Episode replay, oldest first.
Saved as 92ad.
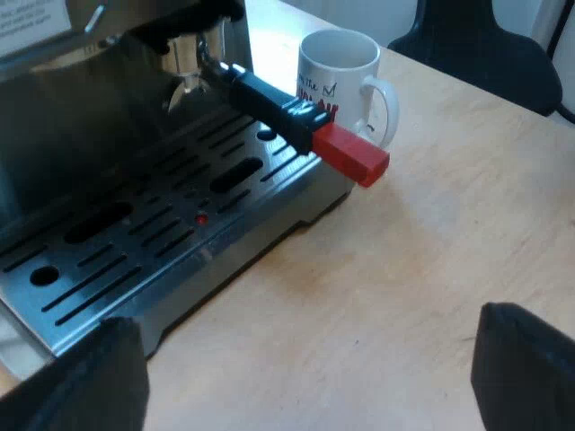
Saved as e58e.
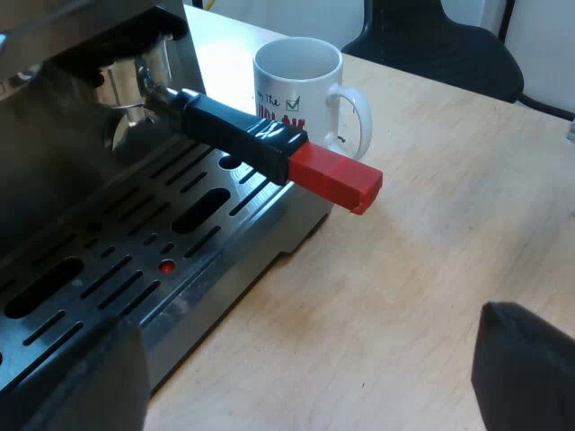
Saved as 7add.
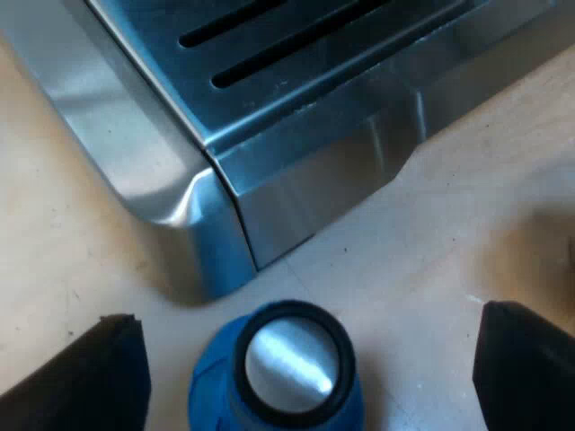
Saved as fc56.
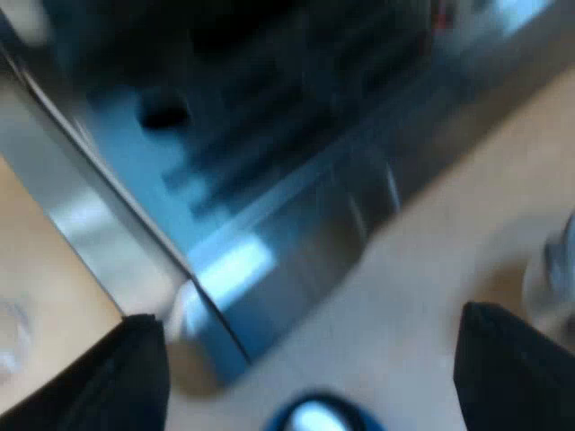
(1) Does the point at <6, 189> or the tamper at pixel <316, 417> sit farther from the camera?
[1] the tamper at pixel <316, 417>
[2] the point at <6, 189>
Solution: 2
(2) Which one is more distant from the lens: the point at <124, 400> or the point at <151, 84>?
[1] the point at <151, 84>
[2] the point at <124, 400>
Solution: 1
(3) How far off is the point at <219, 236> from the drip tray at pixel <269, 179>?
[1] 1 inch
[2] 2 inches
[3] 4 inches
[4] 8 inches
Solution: 1
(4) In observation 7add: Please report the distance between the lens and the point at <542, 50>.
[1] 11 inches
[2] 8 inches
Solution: 2
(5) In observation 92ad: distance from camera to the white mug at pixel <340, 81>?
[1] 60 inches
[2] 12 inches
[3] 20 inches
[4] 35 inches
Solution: 3
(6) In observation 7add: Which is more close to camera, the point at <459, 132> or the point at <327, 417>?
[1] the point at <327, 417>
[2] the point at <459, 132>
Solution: 1
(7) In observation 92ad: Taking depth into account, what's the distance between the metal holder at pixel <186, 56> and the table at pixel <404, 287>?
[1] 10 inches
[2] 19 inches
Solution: 1
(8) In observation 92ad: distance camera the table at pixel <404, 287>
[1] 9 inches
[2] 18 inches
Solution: 2
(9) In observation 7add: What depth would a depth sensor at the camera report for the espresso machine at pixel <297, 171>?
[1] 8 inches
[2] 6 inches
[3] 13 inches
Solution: 2
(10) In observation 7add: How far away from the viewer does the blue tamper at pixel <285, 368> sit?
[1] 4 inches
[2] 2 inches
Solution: 1
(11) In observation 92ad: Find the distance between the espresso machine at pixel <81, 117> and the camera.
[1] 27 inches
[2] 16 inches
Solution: 2
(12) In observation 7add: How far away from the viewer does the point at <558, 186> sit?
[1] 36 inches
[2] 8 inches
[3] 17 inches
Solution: 2
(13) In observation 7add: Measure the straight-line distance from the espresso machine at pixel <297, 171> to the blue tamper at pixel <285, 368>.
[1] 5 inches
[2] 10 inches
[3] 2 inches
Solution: 3
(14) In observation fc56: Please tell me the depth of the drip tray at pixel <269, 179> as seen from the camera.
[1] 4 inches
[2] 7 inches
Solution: 2
